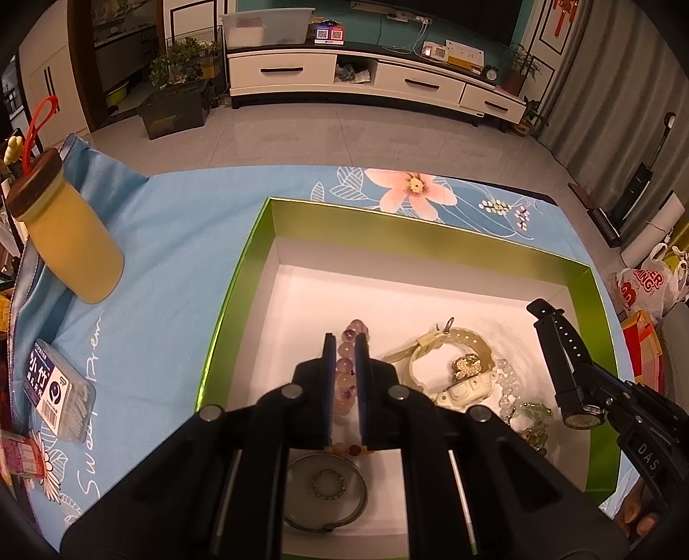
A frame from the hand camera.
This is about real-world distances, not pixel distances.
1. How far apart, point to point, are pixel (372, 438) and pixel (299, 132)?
About 134.6 cm.
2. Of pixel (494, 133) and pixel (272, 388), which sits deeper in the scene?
Pixel (494, 133).
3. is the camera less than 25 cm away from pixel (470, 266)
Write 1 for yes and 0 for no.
1
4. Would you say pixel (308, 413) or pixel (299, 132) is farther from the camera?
Pixel (299, 132).
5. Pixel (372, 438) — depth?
About 6.6 cm.
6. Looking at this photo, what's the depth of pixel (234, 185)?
About 25.5 cm.
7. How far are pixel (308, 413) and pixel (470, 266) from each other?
About 16.1 cm.
